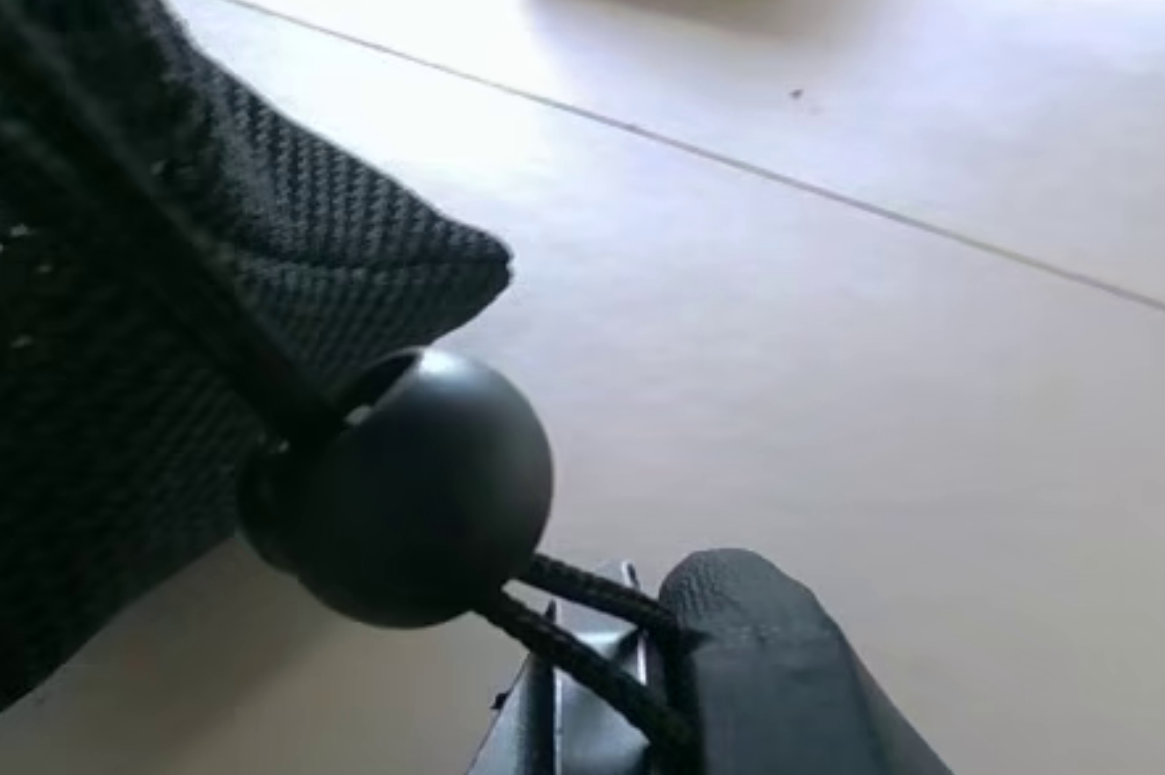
### Tell me the width of the round black bead in the real world. Answer in mm. Just the number.
20

### How far is the round black bead from where the picture was taken? Answer in mm. Just the number.
69

